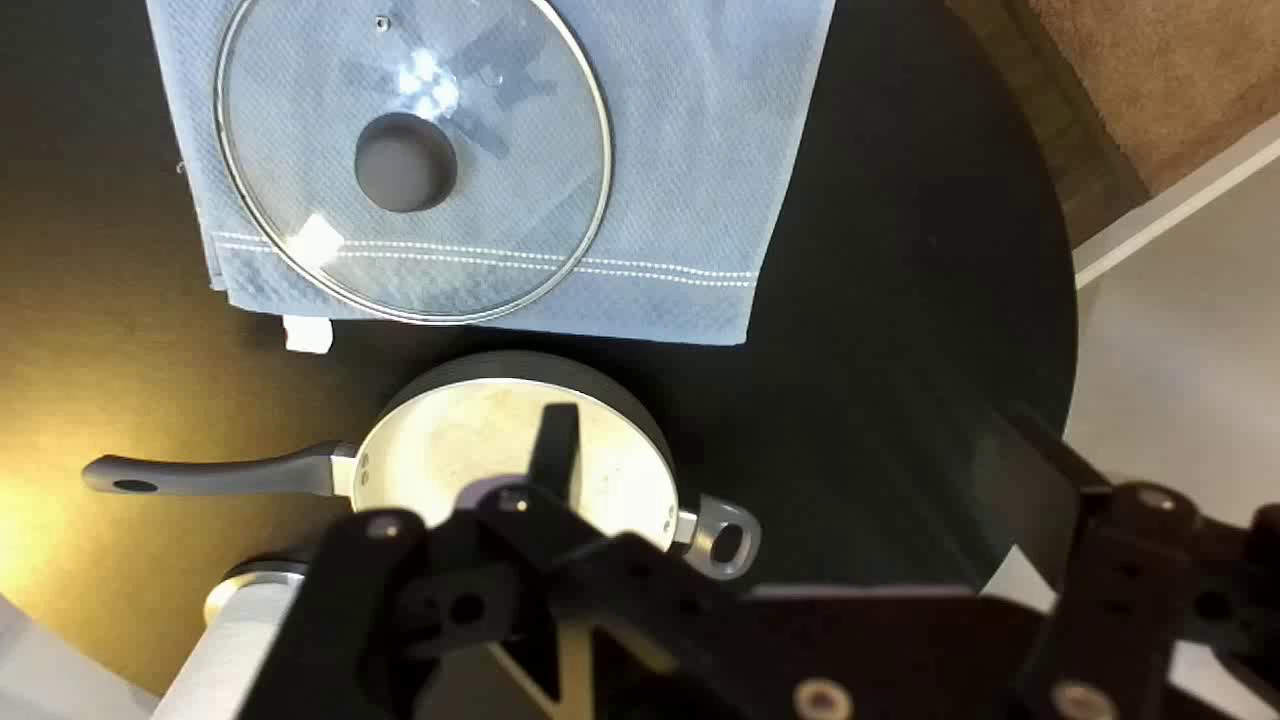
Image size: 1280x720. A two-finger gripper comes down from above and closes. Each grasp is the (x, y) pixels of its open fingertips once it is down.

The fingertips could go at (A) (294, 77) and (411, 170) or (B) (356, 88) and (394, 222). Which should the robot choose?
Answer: B

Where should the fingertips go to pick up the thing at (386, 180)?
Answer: [[354, 110], [462, 201]]

